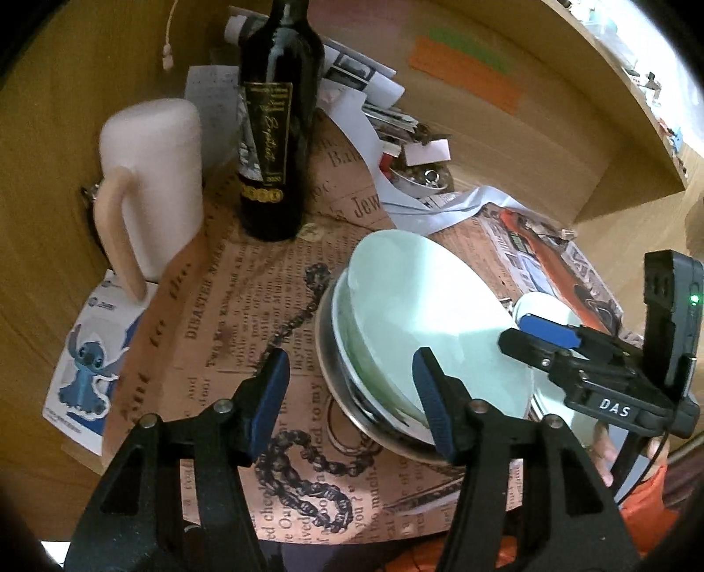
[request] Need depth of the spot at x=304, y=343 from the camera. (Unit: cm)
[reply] 19.3 cm
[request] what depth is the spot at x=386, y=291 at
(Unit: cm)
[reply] 17.9 cm
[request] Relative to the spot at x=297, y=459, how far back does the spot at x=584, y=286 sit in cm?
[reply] 28.1 cm
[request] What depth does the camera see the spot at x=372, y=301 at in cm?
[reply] 17.1 cm
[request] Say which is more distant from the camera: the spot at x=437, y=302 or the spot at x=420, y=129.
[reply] The spot at x=420, y=129
